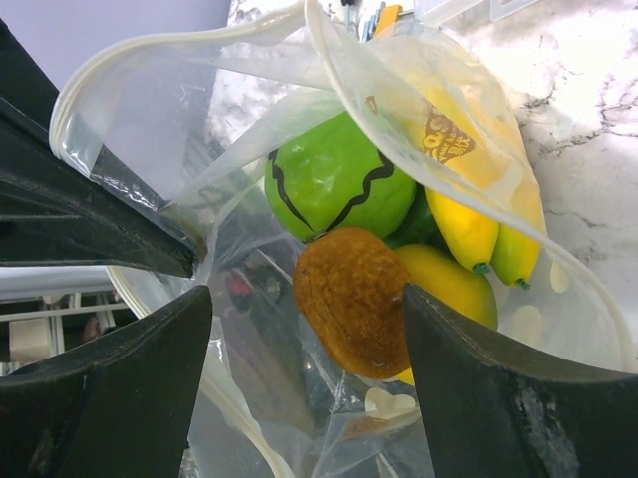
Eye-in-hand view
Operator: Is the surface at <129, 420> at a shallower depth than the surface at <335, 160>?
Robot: yes
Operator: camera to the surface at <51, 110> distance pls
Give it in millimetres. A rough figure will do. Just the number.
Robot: 111
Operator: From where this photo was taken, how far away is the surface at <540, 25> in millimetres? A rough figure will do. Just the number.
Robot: 228
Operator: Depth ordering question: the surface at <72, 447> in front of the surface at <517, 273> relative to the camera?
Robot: yes
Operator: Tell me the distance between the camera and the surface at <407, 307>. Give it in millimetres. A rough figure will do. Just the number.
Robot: 137
